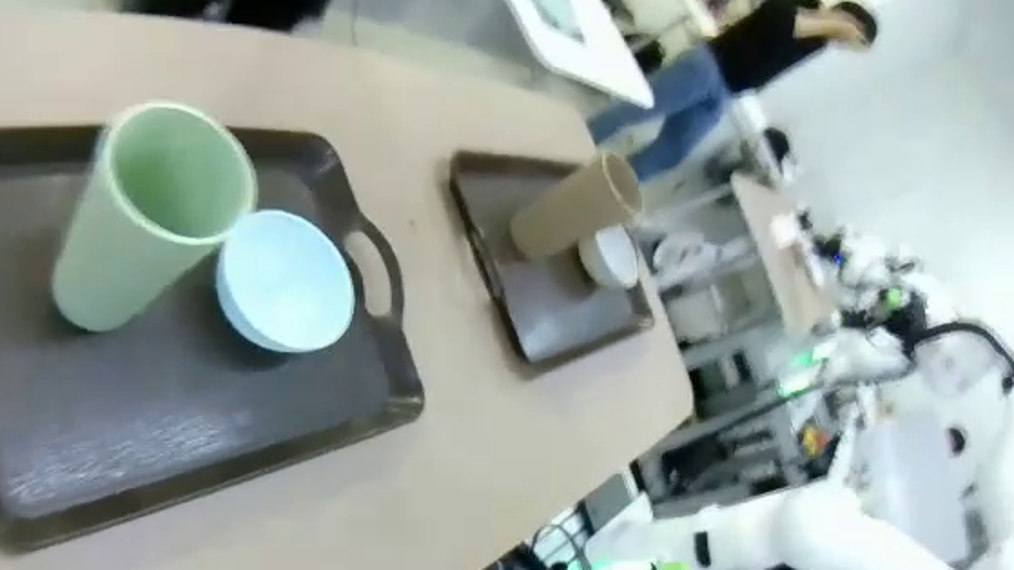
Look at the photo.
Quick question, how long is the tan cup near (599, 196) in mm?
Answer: 172 millimetres
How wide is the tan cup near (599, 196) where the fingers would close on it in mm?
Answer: 72 millimetres
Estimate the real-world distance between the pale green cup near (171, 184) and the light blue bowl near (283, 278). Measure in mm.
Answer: 128 millimetres
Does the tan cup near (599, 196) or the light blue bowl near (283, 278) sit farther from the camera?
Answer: the tan cup
